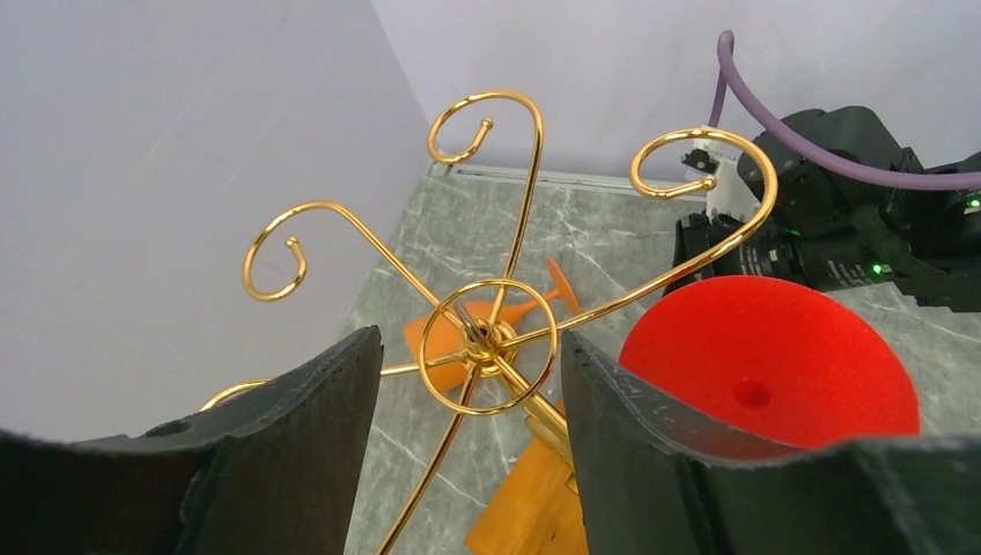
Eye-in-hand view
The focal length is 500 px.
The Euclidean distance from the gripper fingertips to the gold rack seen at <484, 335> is four centimetres.
